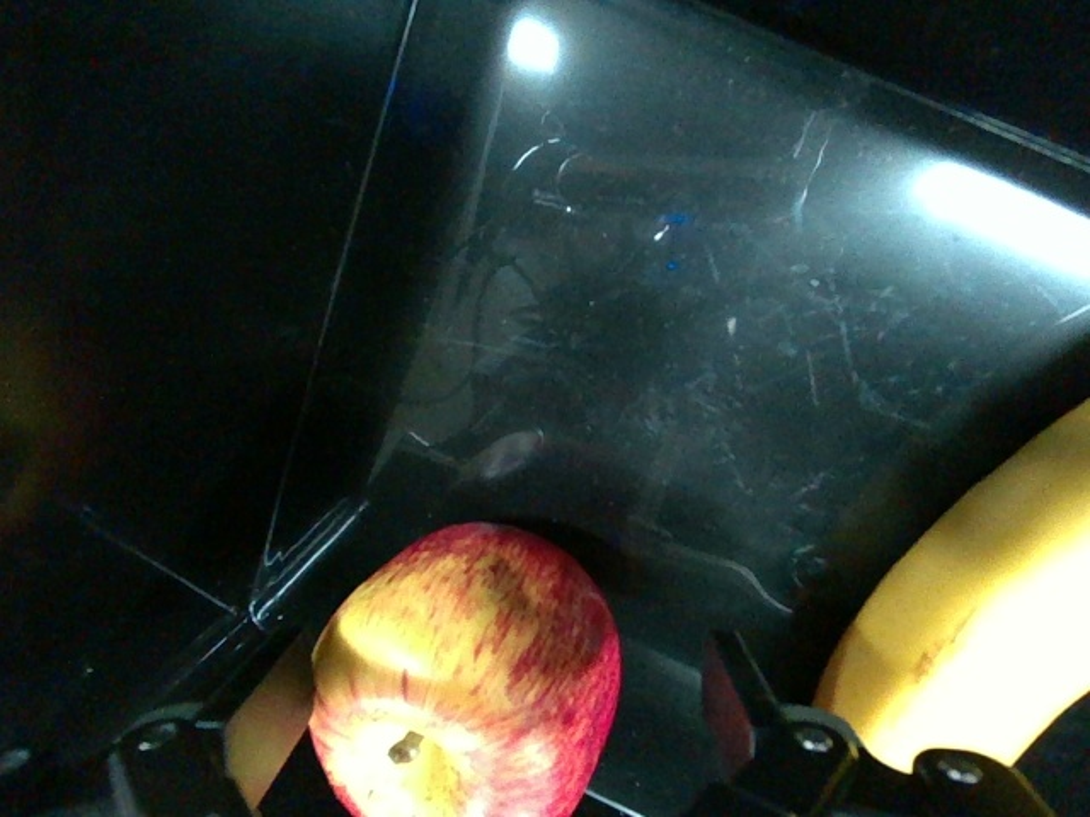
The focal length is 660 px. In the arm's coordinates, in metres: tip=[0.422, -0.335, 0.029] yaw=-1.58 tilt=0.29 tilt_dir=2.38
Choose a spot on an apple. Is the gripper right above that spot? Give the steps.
Apple: at (467, 664)
Going straight down, the gripper lands at: (509, 665)
Error right in the picture ~ -0.001 m
Error up in the picture ~ 0.019 m
Picture right, in the arm's axes = (cos(yaw), sin(yaw)) = (cos(-1.58), sin(-1.58)) = (-0.009, -1.000)
Picture up, in the arm's axes = (-sin(yaw), cos(yaw)) = (1.000, -0.009)
Move = error right * picture right + error up * picture up = -0.001 * (-0.009, -1.000) + 0.019 * (1.000, -0.009) = (0.019, 0.001) m
New position = tip + move = (0.422, -0.335) + (0.019, 0.001) = (0.441, -0.334) m
Distance to move = sqrt(0.019**2 + 0.001**2) = 0.019 m
Lined up (within 0.02 m)? 0.019 < 0.02, so yes
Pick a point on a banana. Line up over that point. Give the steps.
Banana: at (966, 647)
Going straight down, the gripper lands at: (509, 665)
Error right in the picture ~ 0.100 m
Error up in the picture ~ 0.021 m
Picture right, in the arm's axes = (cos(yaw), sin(yaw)) = (cos(-1.58), sin(-1.58)) = (-0.009, -1.000)
Picture up, in the arm's axes = (-sin(yaw), cos(yaw)) = (1.000, -0.009)
Move = error right * picture right + error up * picture up = 0.100 * (-0.009, -1.000) + 0.021 * (1.000, -0.009) = (0.020, -0.100) m
New position = tip + move = (0.422, -0.335) + (0.020, -0.100) = (0.442, -0.435) m
Distance to move = sqrt(0.020**2 + (-0.100)**2) = 0.102 m
Already lined up (within 0.02 m)? 0.102 >= 0.02, so no
